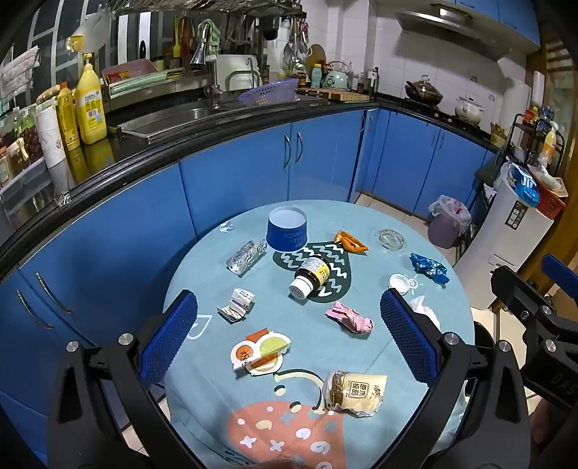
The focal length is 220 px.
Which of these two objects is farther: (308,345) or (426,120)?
(426,120)

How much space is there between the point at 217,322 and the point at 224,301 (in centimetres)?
3.9

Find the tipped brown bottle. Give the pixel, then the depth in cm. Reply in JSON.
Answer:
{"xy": [311, 276], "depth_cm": 32.2}

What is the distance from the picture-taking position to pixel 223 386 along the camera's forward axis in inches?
8.67

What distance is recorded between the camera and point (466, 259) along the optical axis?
36.80 inches

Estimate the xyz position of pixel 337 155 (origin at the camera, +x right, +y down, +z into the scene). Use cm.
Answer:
(23.9, -36.8, 101.6)

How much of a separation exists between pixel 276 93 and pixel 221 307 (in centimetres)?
75.5

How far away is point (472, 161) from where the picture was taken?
42.04 inches

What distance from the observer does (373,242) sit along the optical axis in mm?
441

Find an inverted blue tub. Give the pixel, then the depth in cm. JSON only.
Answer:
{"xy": [287, 228], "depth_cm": 38.6}

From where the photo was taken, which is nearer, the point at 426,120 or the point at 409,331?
the point at 409,331

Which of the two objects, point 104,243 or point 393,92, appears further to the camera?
point 393,92

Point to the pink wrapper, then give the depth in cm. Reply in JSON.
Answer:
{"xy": [349, 319], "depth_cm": 27.8}

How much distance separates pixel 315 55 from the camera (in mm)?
1279

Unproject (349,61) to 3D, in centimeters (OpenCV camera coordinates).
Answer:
(51.0, -141.6, 140.1)

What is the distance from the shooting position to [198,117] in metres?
0.705

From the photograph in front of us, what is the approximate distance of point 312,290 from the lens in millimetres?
327

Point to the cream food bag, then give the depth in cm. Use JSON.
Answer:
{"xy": [356, 395], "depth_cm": 18.8}

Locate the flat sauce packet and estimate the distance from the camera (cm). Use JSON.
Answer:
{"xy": [261, 352], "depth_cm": 23.4}

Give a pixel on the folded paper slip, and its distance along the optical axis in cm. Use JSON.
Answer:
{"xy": [237, 304], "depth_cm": 30.2}

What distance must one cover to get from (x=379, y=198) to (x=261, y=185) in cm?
136.1

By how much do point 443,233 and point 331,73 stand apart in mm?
1402

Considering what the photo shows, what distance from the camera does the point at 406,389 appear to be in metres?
0.211
